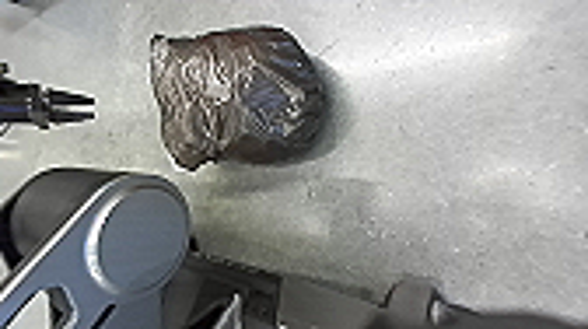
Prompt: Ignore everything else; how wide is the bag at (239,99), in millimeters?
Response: That'd be about 312 mm.

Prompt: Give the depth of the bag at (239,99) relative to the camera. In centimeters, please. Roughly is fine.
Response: The camera is 53 cm from the bag at (239,99).

